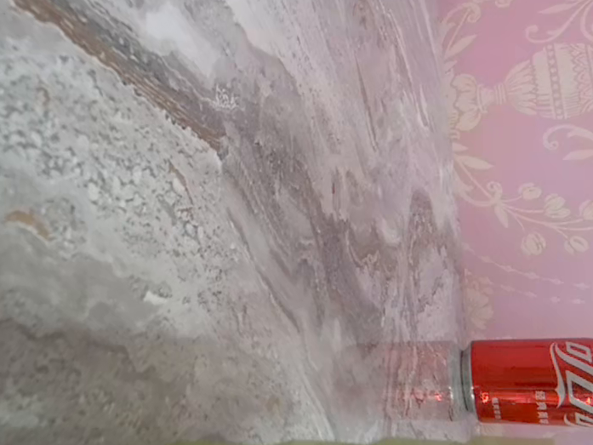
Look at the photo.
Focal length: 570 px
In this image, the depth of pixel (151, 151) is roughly 13.7 cm.
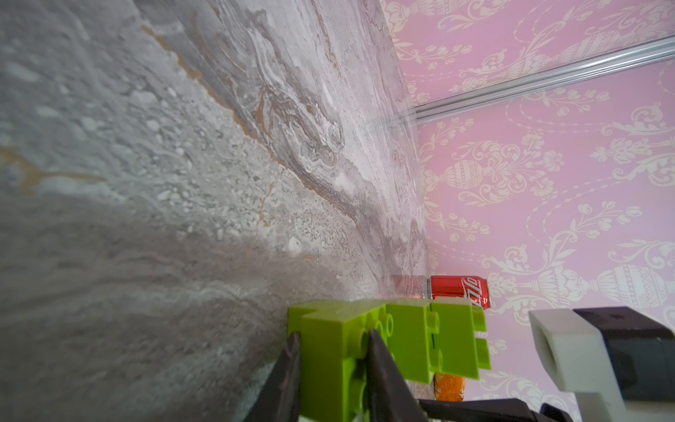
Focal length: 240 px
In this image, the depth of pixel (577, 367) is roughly 11.4 cm.
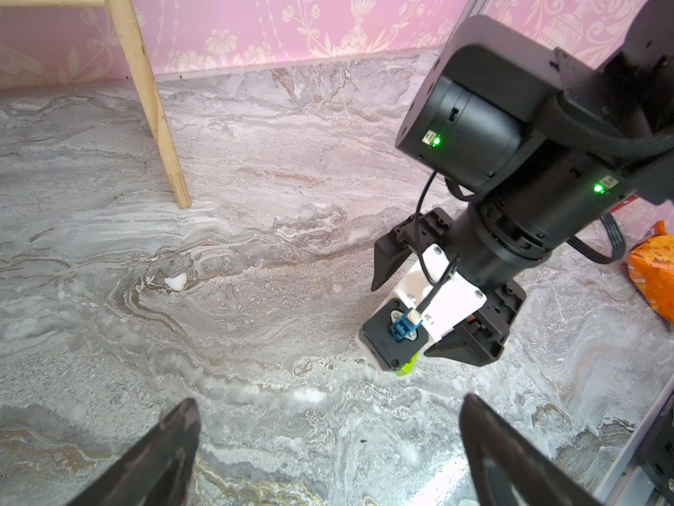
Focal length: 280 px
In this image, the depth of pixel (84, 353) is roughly 25.6 cm.
